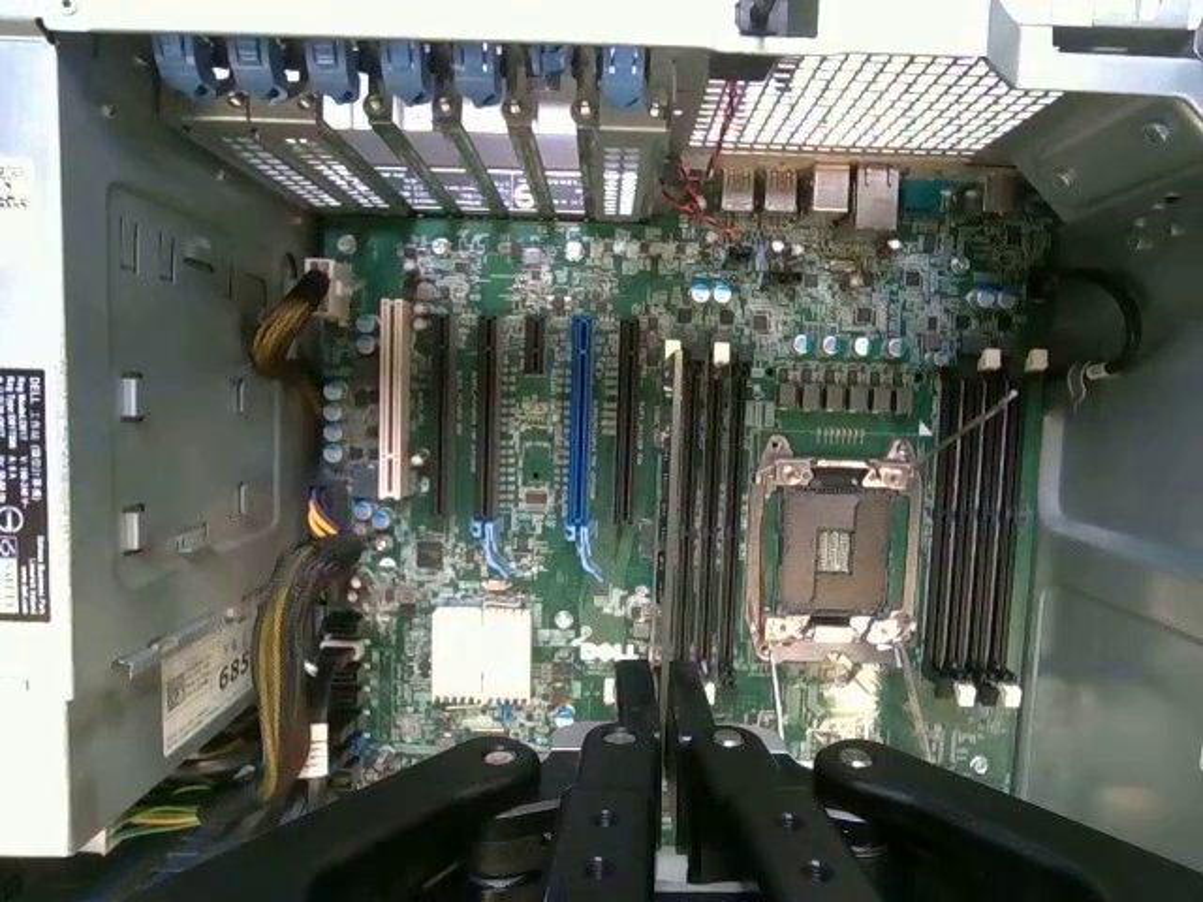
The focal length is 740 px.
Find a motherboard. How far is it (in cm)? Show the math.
Location: (615, 489)
Edge pixels: (321, 477), (1034, 485)
Size in the image = sqrt((1034 - 321)**2 + (485 - 477)**2) = 713 px
Actual size ~ 32.1 cm
Depth = focal length * actual size / size in the image = 740 * 32.1 / 713 = 33.3 cm
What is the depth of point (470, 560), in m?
0.336
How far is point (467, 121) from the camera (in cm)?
22.1
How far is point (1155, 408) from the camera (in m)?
0.270
